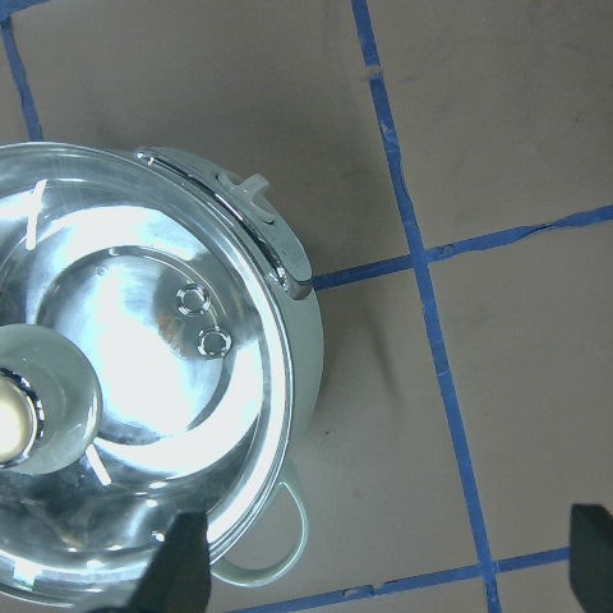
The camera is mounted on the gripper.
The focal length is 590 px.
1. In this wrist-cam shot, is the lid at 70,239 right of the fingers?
no
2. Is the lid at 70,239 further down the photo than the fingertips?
no
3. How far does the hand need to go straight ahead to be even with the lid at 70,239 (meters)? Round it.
~0.22 meters
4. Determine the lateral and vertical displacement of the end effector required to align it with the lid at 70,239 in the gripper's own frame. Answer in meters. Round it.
left by 0.18 meters, up by 0.08 meters
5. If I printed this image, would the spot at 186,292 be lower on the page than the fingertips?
no
